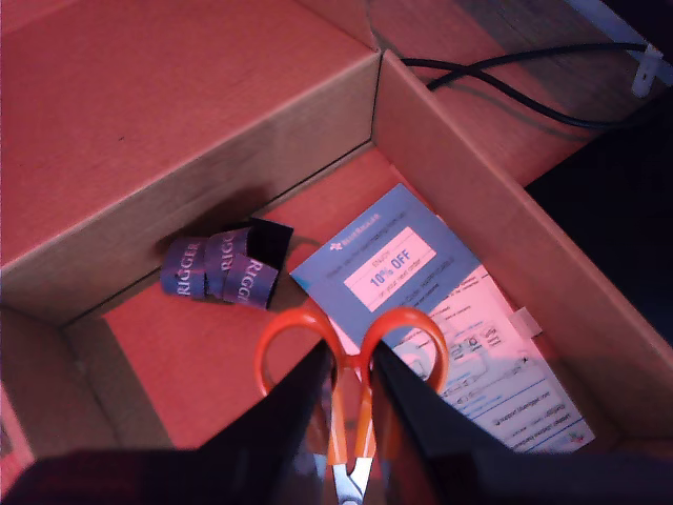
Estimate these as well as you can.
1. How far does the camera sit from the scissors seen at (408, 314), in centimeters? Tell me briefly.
In camera coordinates, the scissors seen at (408, 314) has a depth of 13.1 centimeters.
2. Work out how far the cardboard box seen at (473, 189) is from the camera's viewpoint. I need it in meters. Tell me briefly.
The camera is separated from the cardboard box seen at (473, 189) by 0.220 meters.
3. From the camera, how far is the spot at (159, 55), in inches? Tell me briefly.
From the viewpoint of this photo, the spot at (159, 55) is 9.6 inches away.
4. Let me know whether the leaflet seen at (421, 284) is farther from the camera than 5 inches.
Yes.
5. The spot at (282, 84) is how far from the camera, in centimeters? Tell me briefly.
The camera is separated from the spot at (282, 84) by 22.0 centimeters.
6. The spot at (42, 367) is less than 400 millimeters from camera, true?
Yes.
